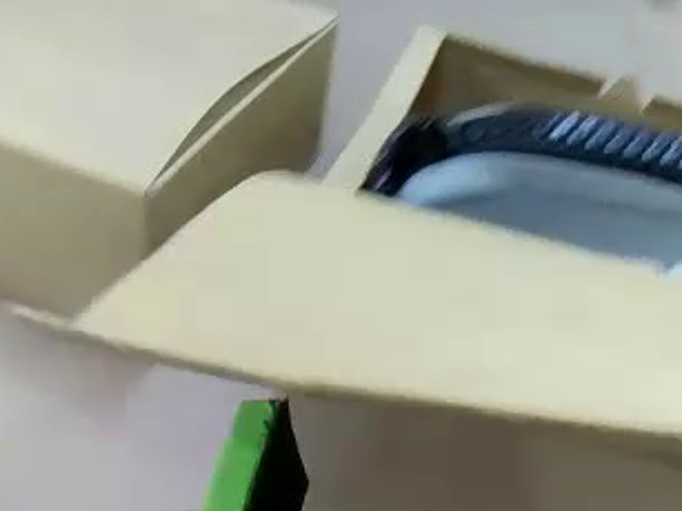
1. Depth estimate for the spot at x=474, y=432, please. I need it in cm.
Looks like 32.0 centimetres.
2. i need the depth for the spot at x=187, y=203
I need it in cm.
31.4 centimetres or so.
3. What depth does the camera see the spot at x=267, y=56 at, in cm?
Depth: 35.3 centimetres.
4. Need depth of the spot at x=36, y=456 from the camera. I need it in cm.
28.9 centimetres or so.
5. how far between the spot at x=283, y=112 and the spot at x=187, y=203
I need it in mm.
My estimate is 89 millimetres.
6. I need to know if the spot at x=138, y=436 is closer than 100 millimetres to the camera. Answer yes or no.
No
